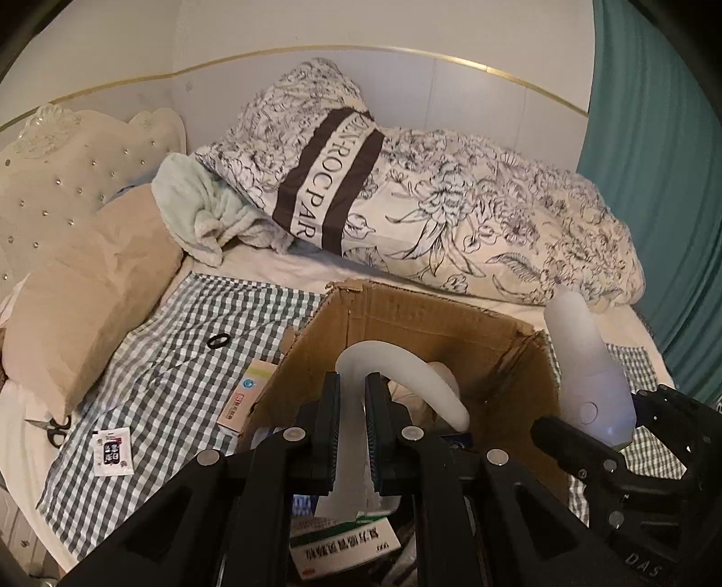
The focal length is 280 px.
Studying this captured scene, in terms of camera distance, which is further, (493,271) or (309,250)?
(309,250)

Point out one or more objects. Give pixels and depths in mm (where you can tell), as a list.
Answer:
- checked cloth (157, 376): 304 mm
- curved white tube (406, 367): 133 mm
- small carton (248, 394): 297 mm
- black ring (218, 340)
- white sachet (114, 455)
- green-and-white medicine packet (343, 544): 134 mm

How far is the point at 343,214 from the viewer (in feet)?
1.501

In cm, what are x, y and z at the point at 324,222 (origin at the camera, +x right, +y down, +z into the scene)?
(-6.1, -12.0, 46.0)

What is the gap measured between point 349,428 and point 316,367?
0.147 meters

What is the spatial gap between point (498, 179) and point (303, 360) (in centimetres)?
62.3

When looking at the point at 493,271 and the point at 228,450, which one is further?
the point at 493,271

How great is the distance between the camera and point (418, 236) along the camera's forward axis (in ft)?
1.510

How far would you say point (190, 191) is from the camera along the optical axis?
494 millimetres

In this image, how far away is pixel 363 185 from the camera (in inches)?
17.91

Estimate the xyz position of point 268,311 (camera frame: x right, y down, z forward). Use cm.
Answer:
(-15.1, 2.8, 44.1)

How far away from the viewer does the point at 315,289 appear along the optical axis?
51.8cm

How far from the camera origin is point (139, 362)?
309 millimetres

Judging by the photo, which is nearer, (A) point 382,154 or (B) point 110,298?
(B) point 110,298

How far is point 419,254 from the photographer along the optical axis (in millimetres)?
471

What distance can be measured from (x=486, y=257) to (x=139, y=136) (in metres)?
1.459

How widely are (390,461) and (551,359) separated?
23.4 cm

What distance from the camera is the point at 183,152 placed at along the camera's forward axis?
1.164 m
